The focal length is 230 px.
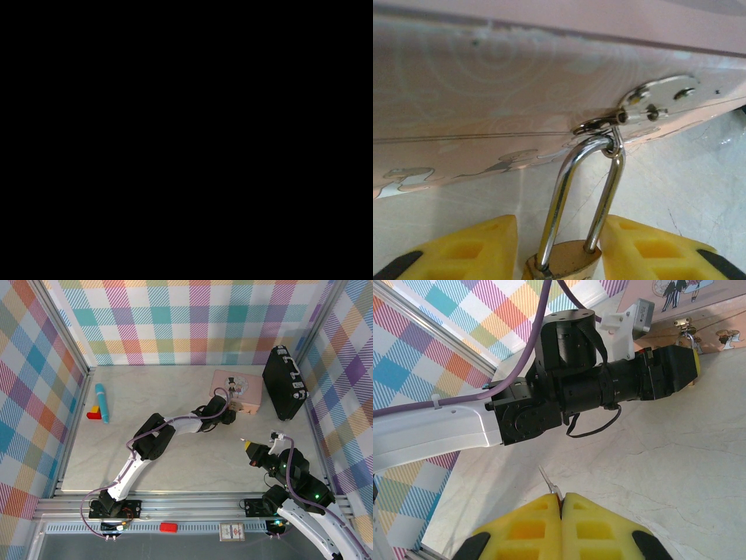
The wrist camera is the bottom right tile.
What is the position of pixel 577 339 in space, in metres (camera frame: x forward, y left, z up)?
(0.237, -0.022, 0.085)

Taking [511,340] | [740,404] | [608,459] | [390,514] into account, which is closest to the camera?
[740,404]

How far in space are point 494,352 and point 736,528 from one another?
93.4 cm

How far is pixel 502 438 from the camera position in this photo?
0.26 m

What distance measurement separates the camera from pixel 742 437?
26.2 cm

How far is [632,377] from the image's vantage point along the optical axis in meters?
0.29

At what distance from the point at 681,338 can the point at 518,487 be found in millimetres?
406

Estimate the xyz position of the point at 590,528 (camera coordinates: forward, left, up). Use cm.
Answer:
(7.1, -1.1, -3.4)

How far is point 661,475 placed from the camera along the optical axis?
0.30m

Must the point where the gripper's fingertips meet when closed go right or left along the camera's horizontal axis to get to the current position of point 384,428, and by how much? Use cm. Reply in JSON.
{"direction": "left", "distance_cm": 17.4}

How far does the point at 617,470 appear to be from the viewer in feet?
1.16

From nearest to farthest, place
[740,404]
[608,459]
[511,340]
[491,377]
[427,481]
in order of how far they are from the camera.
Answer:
[740,404] < [608,459] < [427,481] < [511,340] < [491,377]

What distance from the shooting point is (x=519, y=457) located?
544 millimetres

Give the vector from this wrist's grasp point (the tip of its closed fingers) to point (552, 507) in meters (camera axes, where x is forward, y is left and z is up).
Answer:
(-0.015, 0.003, 0.005)

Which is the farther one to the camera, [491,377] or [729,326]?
[491,377]

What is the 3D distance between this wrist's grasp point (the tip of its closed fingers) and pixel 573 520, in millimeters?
23

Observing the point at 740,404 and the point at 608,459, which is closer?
the point at 740,404

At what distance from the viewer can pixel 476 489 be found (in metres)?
0.60

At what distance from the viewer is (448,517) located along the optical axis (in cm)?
62.9

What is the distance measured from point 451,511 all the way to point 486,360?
635 millimetres

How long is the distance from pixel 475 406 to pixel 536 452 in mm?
276

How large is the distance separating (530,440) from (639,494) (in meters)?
0.30

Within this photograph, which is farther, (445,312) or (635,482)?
(445,312)

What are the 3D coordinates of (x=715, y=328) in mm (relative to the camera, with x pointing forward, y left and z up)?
(301, -210, 122)

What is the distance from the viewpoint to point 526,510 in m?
0.08

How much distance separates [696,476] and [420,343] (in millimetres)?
950

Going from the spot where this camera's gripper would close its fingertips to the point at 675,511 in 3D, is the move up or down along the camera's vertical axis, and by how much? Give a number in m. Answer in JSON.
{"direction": "down", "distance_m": 0.073}
